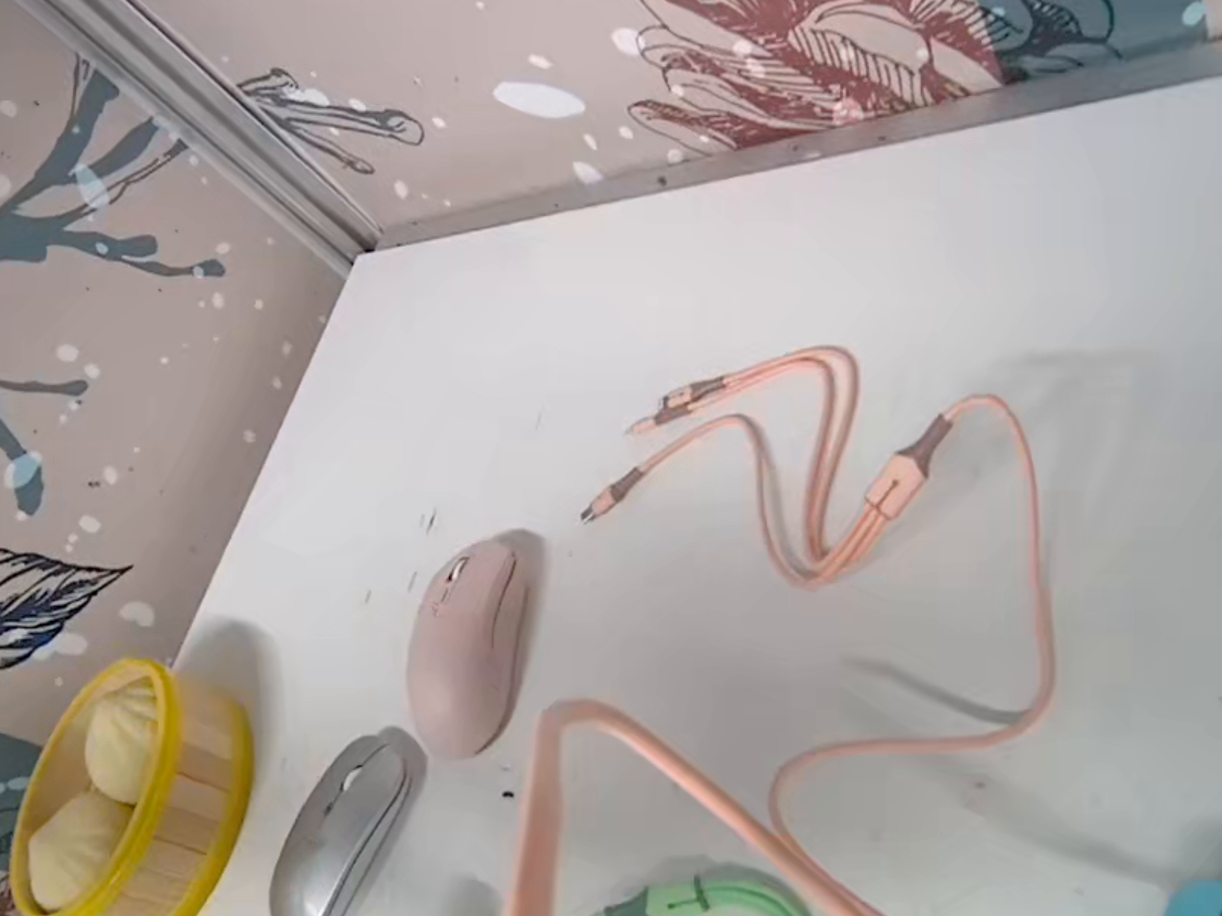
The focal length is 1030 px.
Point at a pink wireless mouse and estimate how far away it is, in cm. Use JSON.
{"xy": [472, 623], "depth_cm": 52.2}
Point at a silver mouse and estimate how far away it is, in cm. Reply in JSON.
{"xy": [350, 819], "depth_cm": 53.5}
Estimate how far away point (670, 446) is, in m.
0.527
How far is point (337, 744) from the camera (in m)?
0.603
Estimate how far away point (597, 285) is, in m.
0.620
